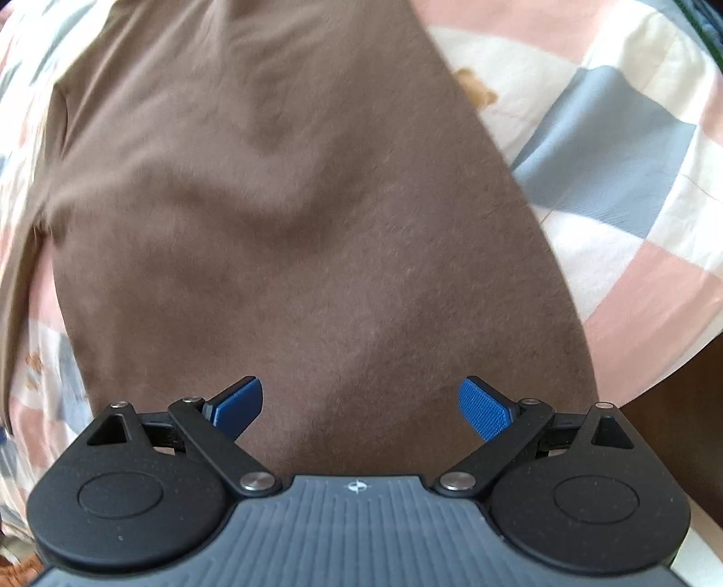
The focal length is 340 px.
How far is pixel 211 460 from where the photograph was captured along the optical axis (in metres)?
0.06

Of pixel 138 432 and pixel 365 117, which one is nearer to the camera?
pixel 138 432

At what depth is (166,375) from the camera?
174 mm

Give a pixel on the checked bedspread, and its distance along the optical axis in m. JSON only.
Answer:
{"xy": [633, 180], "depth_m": 0.122}

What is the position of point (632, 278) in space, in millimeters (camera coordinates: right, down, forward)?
(135, -15, 129)

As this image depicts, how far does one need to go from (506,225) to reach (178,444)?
0.490ft

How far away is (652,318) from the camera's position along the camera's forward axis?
13.0 cm

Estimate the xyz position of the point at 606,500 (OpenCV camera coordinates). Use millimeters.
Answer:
(45, 36, 43)

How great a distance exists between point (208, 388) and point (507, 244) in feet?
0.55

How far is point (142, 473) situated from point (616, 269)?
0.19 meters

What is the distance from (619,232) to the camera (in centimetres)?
12.8

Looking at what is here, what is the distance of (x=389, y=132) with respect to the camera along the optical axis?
0.453ft

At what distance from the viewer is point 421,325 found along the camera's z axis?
5.77 inches

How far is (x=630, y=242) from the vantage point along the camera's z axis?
0.13m

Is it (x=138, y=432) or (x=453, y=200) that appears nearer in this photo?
(x=138, y=432)

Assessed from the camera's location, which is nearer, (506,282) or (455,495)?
(455,495)

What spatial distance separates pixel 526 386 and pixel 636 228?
0.10m

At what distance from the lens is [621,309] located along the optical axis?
0.436ft
